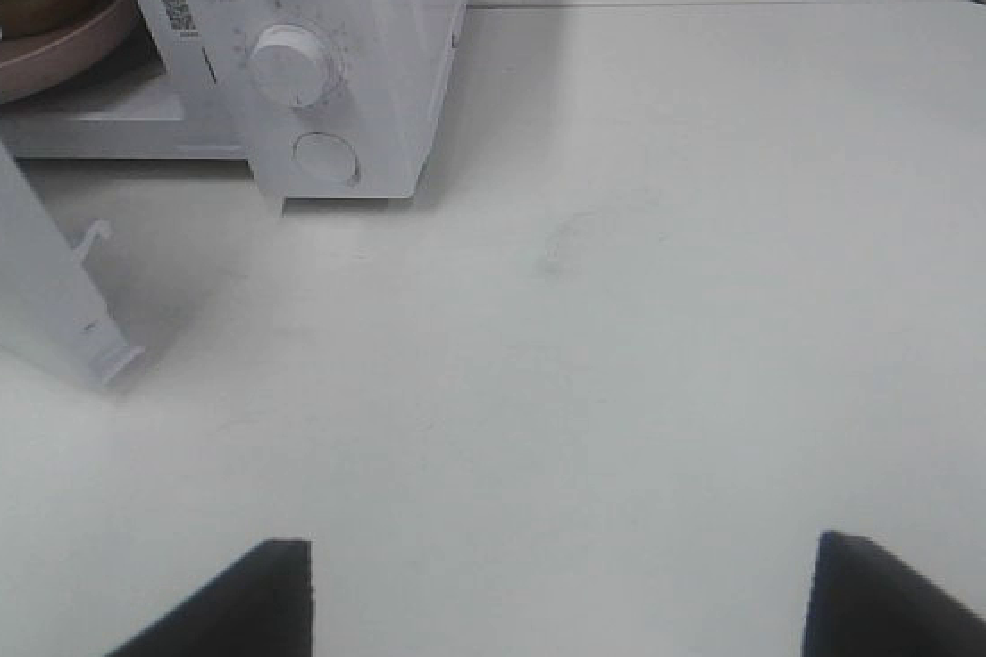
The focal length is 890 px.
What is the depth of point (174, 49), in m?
0.448
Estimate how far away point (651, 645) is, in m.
0.350
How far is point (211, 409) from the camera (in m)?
0.437
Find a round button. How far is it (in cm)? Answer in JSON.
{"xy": [292, 63], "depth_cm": 43.2}
